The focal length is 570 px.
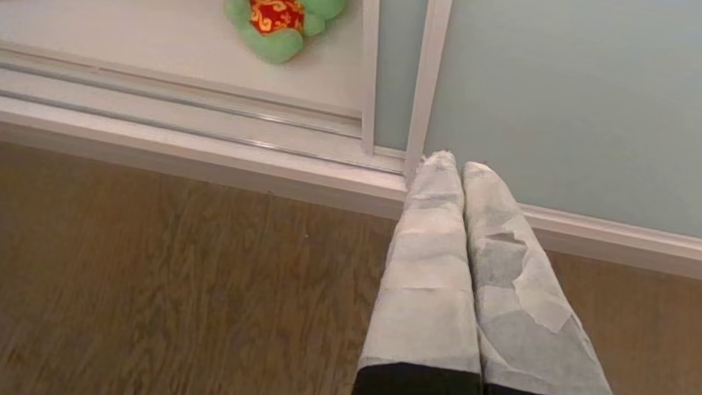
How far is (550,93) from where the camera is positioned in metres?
0.51

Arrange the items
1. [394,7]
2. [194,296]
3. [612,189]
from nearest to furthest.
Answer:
1. [394,7]
2. [612,189]
3. [194,296]

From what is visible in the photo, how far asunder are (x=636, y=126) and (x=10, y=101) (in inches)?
30.05

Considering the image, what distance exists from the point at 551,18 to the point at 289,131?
0.41m

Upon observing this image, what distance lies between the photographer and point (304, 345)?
2.343 feet

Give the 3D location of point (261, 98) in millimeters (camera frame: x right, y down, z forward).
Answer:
(-118, -132, 783)

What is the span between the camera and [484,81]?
51.1cm

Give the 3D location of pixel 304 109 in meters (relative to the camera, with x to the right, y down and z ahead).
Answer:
(-0.061, -0.118, 0.778)

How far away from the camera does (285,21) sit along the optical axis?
29.70 inches

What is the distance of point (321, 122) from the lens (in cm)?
76.8

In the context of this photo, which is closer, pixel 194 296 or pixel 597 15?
pixel 597 15

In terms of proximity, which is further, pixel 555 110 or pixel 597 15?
pixel 555 110

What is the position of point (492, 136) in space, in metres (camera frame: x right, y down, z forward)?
(0.148, -0.063, 0.582)

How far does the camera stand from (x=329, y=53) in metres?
0.81

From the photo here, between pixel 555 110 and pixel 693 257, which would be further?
pixel 693 257

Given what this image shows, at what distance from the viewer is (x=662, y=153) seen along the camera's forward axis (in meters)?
0.54

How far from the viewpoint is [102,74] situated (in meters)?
0.80

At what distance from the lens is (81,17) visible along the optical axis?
831 mm

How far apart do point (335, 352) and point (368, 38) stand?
383mm

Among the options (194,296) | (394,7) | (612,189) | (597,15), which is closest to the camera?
(597,15)

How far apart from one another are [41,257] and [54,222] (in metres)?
0.05

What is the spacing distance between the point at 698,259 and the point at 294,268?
0.53 metres

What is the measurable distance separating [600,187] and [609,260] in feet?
0.62
